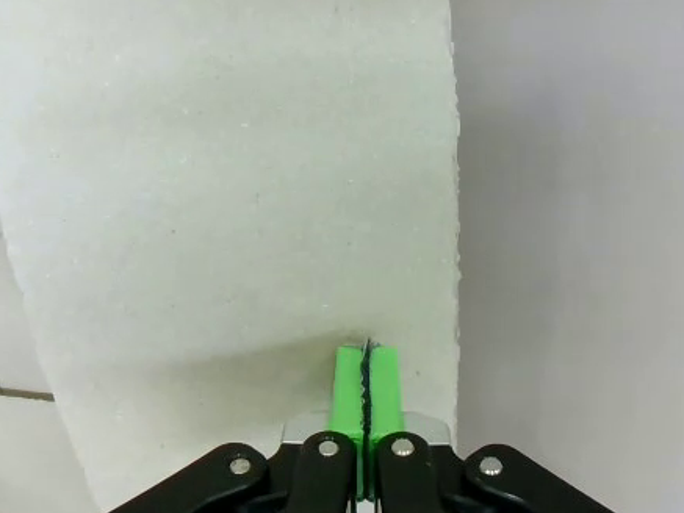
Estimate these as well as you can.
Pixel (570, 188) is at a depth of 9in.
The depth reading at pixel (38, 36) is 4in.
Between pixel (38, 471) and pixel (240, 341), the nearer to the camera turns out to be pixel (240, 341).
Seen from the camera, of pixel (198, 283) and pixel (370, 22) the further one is pixel (198, 283).
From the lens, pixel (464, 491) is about 4in away.
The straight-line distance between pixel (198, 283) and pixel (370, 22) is 3in.
